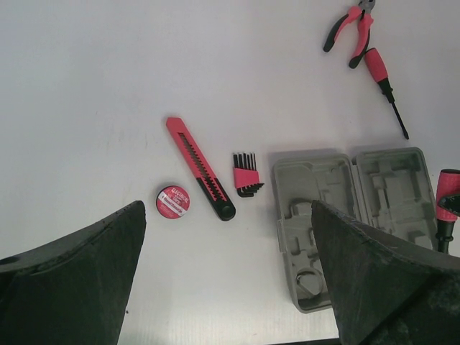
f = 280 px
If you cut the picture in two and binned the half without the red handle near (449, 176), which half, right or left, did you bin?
Left
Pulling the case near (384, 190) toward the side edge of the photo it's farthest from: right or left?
Left
